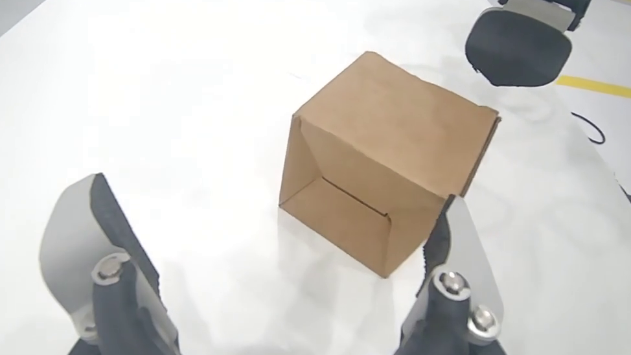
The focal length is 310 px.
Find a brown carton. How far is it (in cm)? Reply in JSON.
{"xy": [381, 146], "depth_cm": 13.6}
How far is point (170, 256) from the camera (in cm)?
17.8
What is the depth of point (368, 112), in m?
0.150
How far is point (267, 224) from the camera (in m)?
0.197
